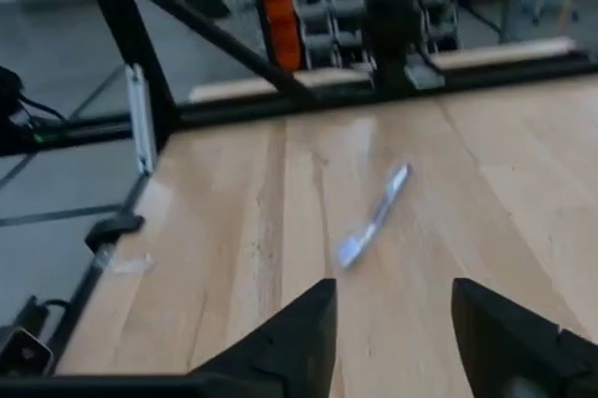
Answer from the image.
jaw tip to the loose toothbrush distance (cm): 31.1
